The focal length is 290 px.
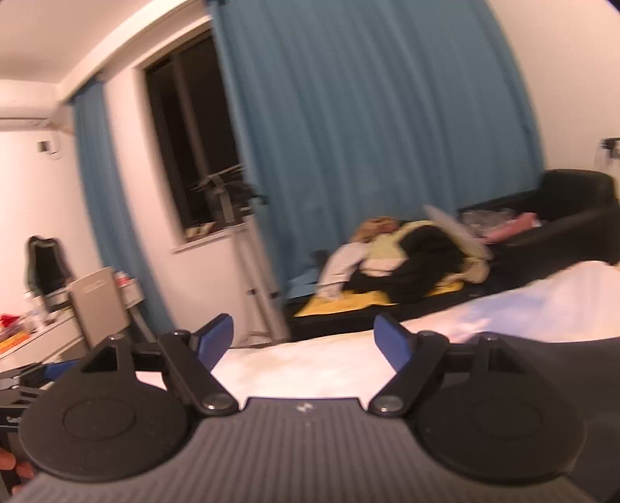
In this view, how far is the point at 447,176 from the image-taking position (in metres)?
1.332

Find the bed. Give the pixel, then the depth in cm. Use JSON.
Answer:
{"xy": [310, 368], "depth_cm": 52.8}

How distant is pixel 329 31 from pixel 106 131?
1.685 metres

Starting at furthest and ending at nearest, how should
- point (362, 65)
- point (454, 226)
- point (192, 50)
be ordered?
point (192, 50), point (362, 65), point (454, 226)

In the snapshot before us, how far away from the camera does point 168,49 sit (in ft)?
5.020

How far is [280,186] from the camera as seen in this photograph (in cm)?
150.1

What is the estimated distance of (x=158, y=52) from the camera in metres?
1.516

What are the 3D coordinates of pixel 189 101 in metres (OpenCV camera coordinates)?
(-0.778, -1.009, 1.644)

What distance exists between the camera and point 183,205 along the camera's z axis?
1.858 meters

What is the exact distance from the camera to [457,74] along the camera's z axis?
1193 millimetres

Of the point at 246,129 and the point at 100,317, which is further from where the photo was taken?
the point at 246,129

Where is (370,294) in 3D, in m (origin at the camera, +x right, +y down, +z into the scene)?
(0.256, 0.168, 1.110)

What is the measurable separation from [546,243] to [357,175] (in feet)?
3.240

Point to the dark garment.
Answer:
(562, 348)

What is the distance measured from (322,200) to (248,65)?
887 millimetres

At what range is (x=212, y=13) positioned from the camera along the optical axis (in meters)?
1.275

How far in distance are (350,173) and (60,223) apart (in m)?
1.989

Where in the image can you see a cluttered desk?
[35,333]

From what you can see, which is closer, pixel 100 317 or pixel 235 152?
pixel 100 317

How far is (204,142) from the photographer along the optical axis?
1708mm
